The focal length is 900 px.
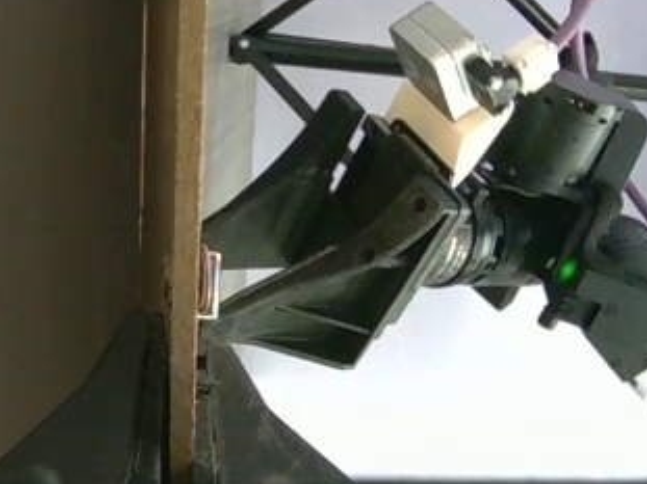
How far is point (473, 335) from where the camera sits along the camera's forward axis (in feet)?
3.020

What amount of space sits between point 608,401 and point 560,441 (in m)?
0.063

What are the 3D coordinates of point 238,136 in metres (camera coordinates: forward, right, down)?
(0.719, -0.070, -0.085)

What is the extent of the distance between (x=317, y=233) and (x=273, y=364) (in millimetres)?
490

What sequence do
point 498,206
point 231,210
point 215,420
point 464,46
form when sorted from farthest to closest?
1. point 498,206
2. point 231,210
3. point 464,46
4. point 215,420

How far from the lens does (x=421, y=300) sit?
2.988 ft

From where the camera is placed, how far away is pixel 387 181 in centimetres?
43.9

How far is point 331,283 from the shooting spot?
417mm

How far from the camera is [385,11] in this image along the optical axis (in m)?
0.820

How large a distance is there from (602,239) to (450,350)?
1.448ft

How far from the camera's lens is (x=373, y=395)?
948mm

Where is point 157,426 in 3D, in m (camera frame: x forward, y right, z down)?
(0.099, -0.019, 0.021)

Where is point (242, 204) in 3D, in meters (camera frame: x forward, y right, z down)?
(0.447, -0.041, -0.019)

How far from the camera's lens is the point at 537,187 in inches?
19.04

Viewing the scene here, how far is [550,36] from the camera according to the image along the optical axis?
66.0cm

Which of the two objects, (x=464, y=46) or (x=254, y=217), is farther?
(x=254, y=217)

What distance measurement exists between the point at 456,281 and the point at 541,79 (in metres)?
0.118

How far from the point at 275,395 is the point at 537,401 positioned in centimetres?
26.5

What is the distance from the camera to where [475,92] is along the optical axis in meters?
0.411

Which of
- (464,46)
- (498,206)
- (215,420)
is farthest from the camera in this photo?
(498,206)

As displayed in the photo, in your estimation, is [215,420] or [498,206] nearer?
[215,420]

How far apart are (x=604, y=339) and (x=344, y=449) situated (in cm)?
51.8
